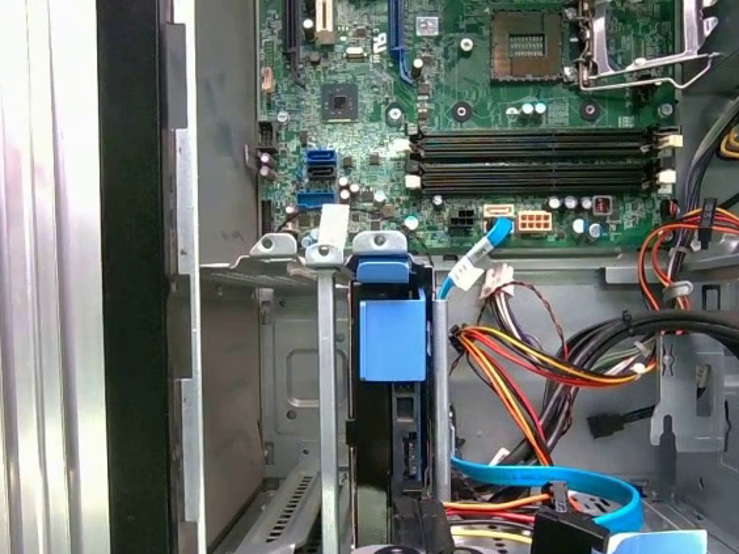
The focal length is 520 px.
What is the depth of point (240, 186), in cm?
28.0
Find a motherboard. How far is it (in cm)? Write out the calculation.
Position in the image: (438, 117)
Opposite edges: (260, 125), (671, 125)
Apparent span = 671 - 260 = 411 px
True span: about 24.0 cm
Depth = focal length * true span / apparent span = 520 * 24.0 / 411 = 30.4 cm
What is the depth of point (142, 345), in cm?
15.3
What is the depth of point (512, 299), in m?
0.314
